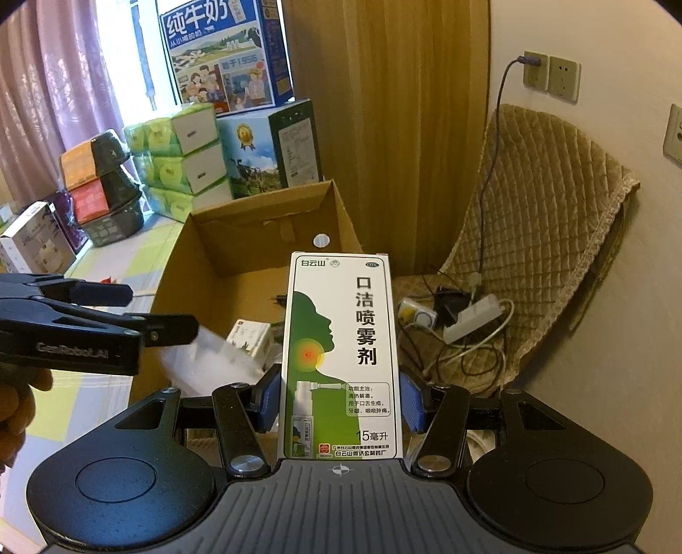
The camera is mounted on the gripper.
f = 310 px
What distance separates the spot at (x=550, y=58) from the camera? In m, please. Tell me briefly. From the viewpoint of this photo, the spot at (x=550, y=58) is 0.400 meters away.
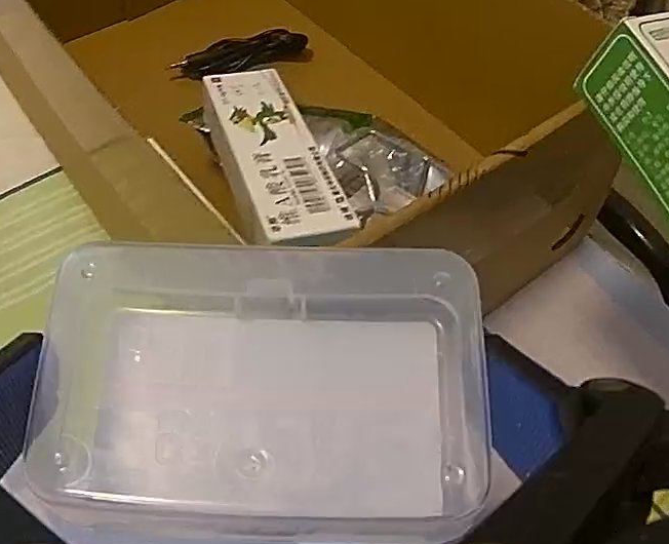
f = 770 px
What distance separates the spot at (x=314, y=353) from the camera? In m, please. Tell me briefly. From the viewpoint of this photo, the spot at (x=314, y=353) is 0.132 meters away.
